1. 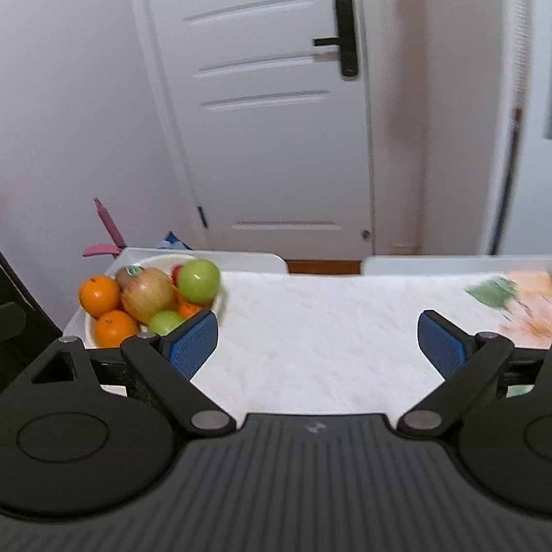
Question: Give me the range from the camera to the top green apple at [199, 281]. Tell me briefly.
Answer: About 409 mm from the camera.

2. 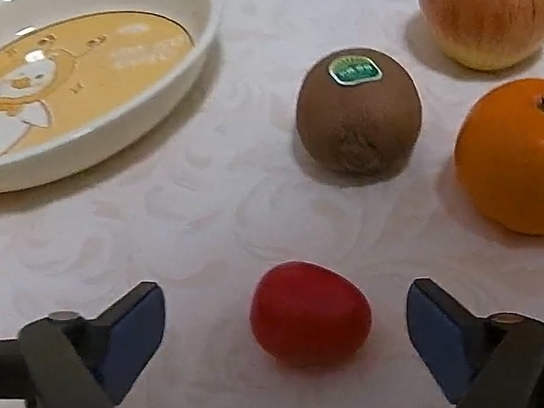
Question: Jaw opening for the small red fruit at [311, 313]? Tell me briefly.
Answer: 35 mm, roughly.

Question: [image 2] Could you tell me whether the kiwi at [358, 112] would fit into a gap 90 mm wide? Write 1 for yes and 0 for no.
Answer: 1

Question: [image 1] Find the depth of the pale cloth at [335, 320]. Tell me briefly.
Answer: The pale cloth at [335, 320] sits about 430 mm away.

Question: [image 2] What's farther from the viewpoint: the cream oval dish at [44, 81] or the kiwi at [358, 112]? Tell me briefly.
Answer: The farther one is the cream oval dish.

